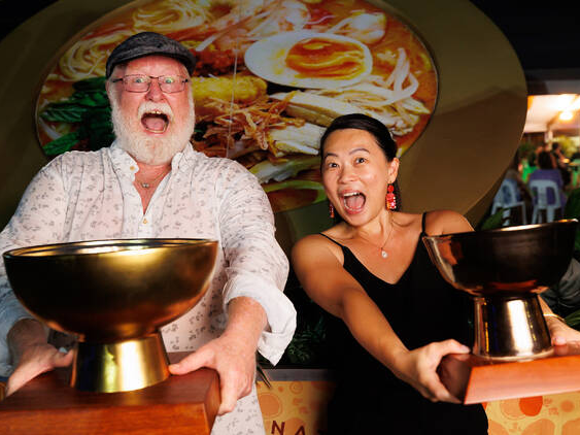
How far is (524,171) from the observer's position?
1256 cm

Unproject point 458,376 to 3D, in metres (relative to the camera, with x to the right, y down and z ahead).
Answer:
(0.26, 0.25, 0.85)

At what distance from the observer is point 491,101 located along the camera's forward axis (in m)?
2.38

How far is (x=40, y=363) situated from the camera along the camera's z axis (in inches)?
32.0

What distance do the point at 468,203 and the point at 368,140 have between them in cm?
78

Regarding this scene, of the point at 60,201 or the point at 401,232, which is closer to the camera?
the point at 60,201

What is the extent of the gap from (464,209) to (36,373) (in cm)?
172

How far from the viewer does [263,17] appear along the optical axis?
2678 millimetres

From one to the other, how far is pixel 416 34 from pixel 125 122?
5.28ft

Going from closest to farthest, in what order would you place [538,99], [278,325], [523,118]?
1. [278,325]
2. [523,118]
3. [538,99]

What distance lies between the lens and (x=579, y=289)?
1.97 metres

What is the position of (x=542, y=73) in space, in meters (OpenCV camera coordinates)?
(1.53, -0.87, 3.38)

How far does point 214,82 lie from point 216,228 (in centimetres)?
140

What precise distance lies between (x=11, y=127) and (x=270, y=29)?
134cm

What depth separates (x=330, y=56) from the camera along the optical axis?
252cm

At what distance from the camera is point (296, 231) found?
216cm

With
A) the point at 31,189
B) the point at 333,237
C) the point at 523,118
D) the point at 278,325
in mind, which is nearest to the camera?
the point at 278,325

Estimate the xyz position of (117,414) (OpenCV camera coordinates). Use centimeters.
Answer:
(-21, 24, 66)

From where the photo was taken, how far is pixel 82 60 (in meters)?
2.62

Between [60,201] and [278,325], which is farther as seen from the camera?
[60,201]

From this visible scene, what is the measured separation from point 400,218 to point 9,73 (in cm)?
217

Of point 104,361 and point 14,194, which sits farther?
point 14,194

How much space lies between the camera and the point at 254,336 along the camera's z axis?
3.01ft
